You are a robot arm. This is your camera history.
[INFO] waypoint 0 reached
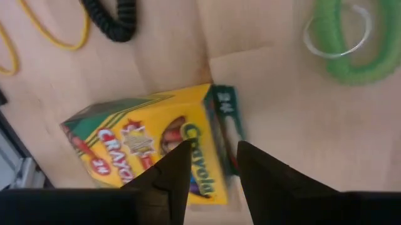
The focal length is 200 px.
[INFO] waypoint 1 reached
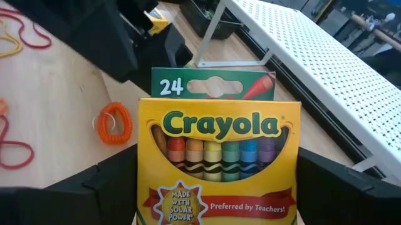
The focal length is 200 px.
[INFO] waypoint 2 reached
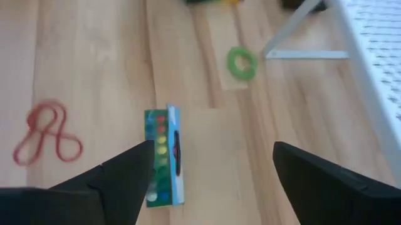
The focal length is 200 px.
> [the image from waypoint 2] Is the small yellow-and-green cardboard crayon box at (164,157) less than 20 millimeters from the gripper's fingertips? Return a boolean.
False
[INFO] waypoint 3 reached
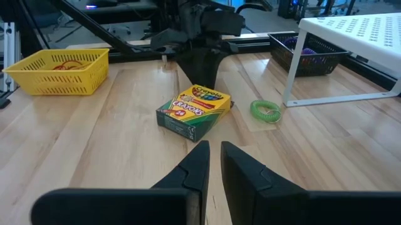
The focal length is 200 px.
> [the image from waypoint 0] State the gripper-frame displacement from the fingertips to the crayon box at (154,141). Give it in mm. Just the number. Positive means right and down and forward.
-36, -1, 6
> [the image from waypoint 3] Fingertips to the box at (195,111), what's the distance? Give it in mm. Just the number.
183
